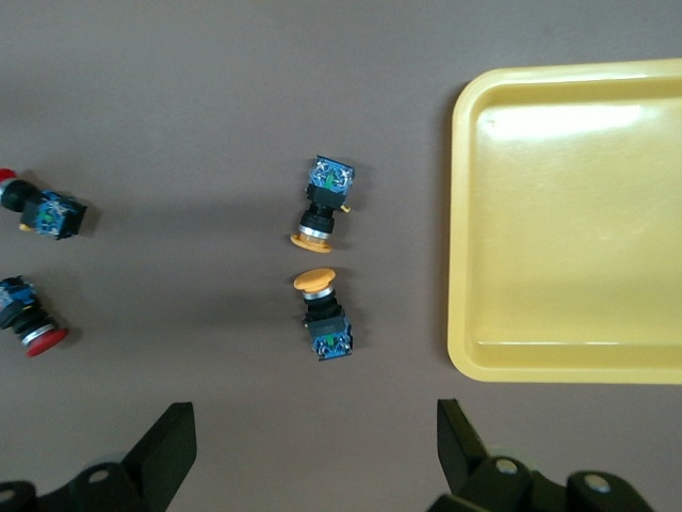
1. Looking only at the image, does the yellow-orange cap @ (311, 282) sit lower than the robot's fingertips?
No.
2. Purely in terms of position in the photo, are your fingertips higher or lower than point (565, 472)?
The fingertips are higher in the photo.
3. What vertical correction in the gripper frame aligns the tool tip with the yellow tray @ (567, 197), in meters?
In the gripper's frame, the vertical correction needed to align with the yellow tray @ (567, 197) is 0.089 m up.
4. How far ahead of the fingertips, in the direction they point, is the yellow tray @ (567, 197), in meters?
The forward offset of the yellow tray @ (567, 197) from the gripper's fingertips along the gripper's axis is 0.203 m.
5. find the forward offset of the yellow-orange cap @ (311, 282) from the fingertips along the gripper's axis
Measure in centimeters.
Measured along the approach axis, the fingertips are short of the yellow-orange cap @ (311, 282) by 20.1 cm.
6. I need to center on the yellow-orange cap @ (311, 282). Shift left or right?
With respect to the fingers, the yellow-orange cap @ (311, 282) is located on the left.
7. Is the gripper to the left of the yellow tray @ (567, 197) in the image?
yes
